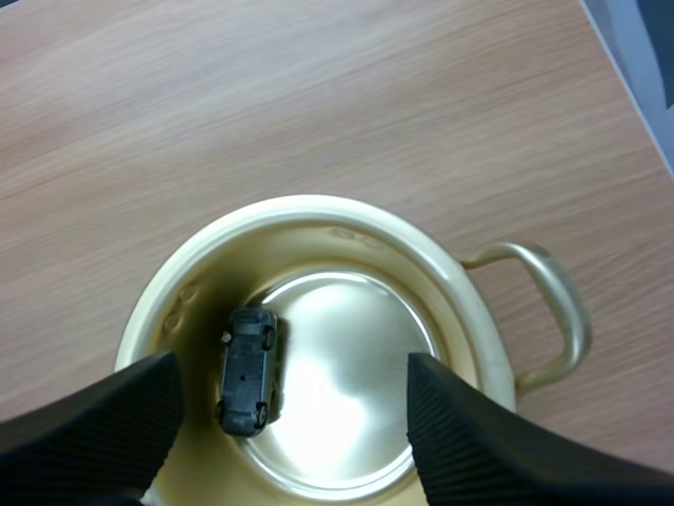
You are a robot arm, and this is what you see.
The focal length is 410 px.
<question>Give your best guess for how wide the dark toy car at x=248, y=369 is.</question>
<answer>roughly 2.8 cm</answer>
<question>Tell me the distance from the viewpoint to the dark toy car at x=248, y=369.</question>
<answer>roughly 21.6 cm</answer>
